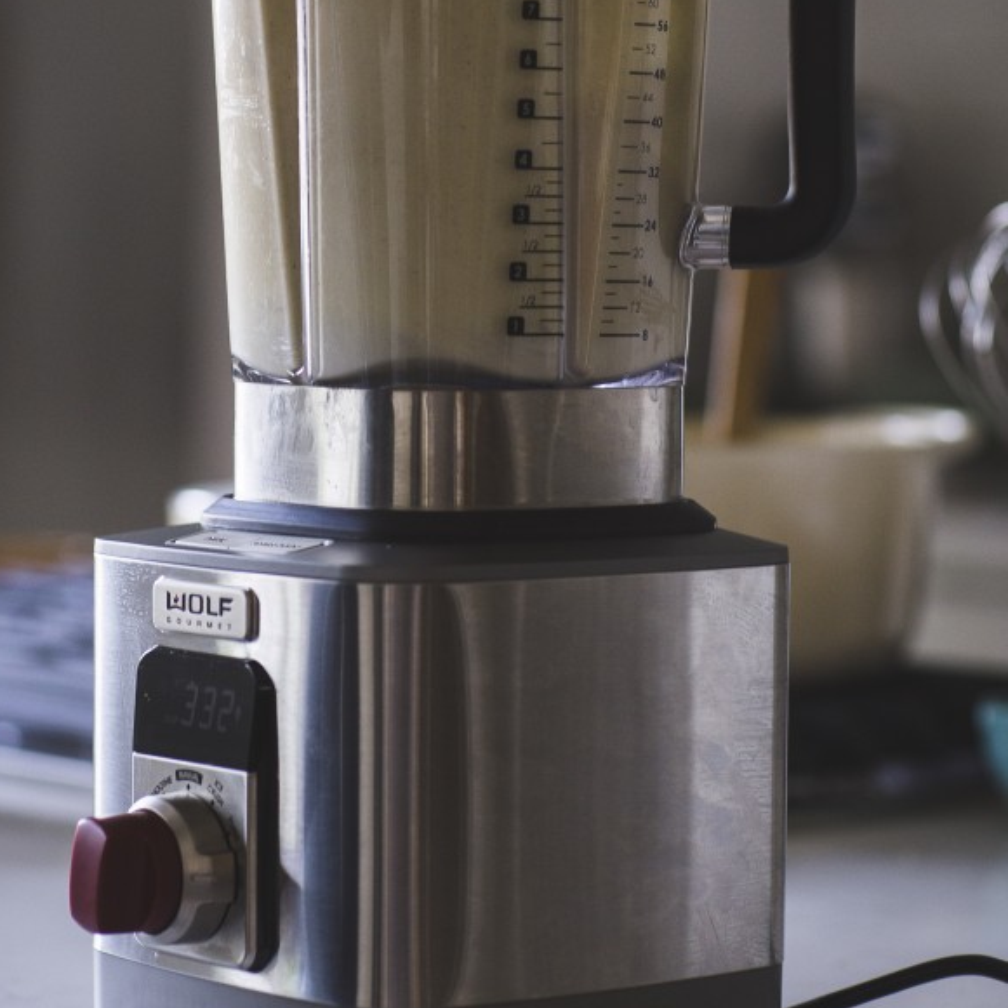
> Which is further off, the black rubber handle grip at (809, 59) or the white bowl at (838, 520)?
I think the white bowl.
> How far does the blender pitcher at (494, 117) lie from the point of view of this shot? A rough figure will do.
Depth: 1185 millimeters.
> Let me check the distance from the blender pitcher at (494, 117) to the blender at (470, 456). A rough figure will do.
roughly 107 millimeters
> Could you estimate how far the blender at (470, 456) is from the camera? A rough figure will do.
That's 1180 millimeters.
